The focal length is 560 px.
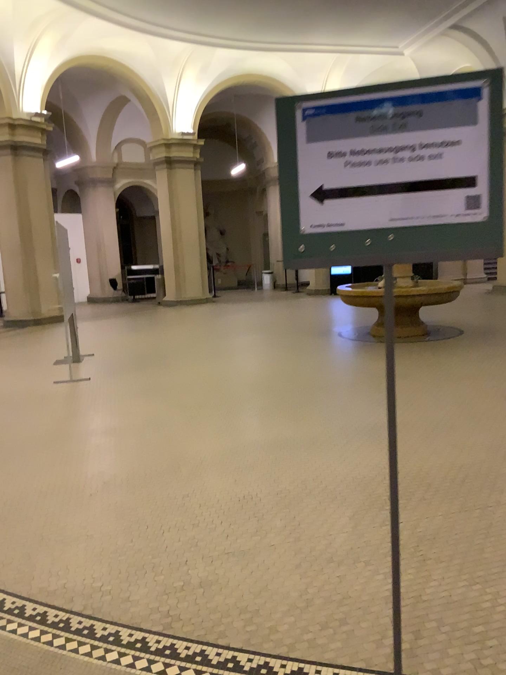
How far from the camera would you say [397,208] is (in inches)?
51.1

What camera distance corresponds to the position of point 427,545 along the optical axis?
270 centimetres

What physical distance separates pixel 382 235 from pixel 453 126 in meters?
0.28

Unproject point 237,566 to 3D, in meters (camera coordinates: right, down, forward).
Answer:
(-0.07, 1.11, 2.62)

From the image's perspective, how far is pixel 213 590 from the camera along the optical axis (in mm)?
2455

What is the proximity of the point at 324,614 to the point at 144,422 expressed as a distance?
298cm

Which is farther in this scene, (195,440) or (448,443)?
(195,440)

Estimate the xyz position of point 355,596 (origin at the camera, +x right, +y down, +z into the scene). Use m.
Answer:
(0.44, 1.11, 2.36)

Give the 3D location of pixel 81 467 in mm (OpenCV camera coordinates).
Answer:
(-1215, 975, 4008)

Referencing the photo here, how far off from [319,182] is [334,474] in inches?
105

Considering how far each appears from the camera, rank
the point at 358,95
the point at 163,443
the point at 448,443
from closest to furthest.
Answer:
the point at 358,95 → the point at 448,443 → the point at 163,443

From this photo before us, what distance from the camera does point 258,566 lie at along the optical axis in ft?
8.58

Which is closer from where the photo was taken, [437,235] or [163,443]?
[437,235]

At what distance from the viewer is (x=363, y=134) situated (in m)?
1.29

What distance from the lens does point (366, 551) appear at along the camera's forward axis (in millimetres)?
2688

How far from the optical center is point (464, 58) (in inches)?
58.3

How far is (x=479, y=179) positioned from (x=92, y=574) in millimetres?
2370

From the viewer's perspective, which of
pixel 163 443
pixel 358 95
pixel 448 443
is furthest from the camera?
pixel 163 443

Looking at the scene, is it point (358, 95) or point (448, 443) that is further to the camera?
point (448, 443)

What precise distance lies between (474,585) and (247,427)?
8.25ft

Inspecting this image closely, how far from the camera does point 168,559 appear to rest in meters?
2.73

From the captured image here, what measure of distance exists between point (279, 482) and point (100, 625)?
1.53 metres

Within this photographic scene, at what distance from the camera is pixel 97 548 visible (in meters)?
2.86
